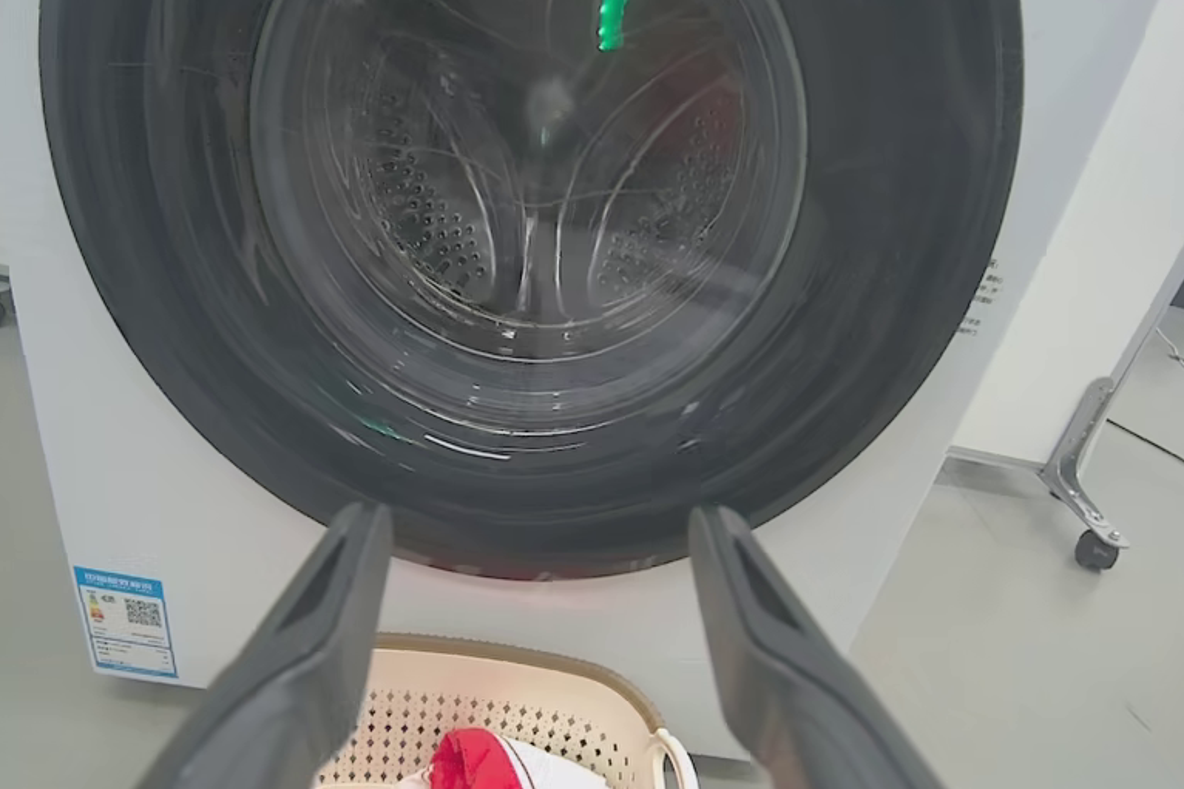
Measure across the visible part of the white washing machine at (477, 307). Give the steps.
Real size ≈ 57.4 cm
Edges: (17, 307), (1010, 307)
Size in the image = 1010 − 17 = 993 px
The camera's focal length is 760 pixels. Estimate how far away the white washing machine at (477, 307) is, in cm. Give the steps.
Depth = focal length × real size ÷ size in the image = 760 × 57.4 ÷ 993 = 43.9 cm
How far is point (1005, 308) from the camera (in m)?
0.42
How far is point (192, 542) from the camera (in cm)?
52.4
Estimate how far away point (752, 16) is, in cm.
35.3
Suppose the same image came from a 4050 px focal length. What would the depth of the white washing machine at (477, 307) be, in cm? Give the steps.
Depth = focal length × real size ÷ size in the image = 4050 × 57.4 ÷ 993 = 234.1 cm
